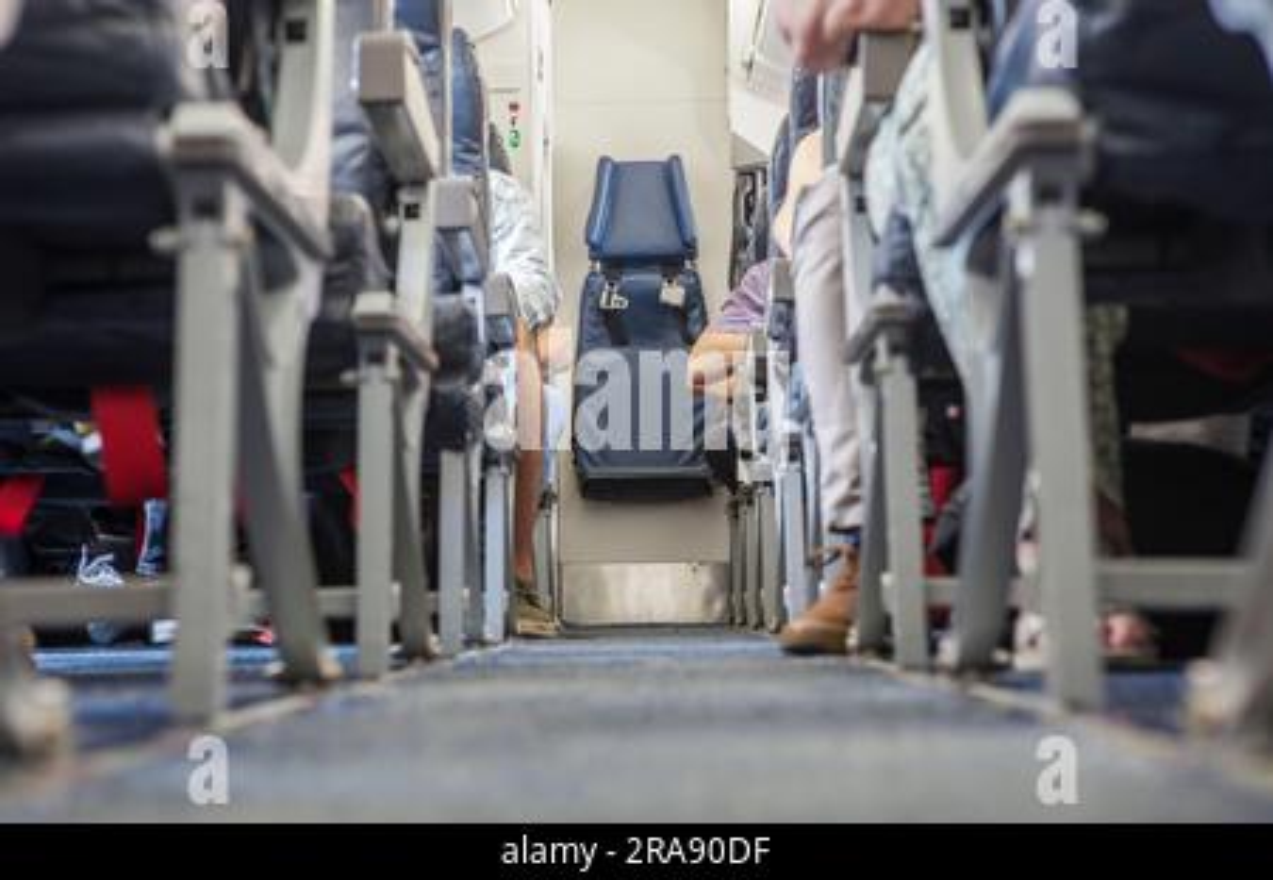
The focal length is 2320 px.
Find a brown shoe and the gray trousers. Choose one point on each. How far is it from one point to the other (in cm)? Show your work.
Brown shoe: at (827, 618), depth ≈ 289.1 cm
Gray trousers: at (827, 349), depth ≈ 306.6 cm
Gap in the image plane ≈ 34.2 cm
Depth gap = 306.6 - 289.1 = 17.5 cm
Straight-line distance = √(gap in the image plane² + depth gap²) = √(34.2² + 17.5²) = 38.4 cm
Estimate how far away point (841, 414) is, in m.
3.000
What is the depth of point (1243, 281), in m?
2.303
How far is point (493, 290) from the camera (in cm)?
367.0
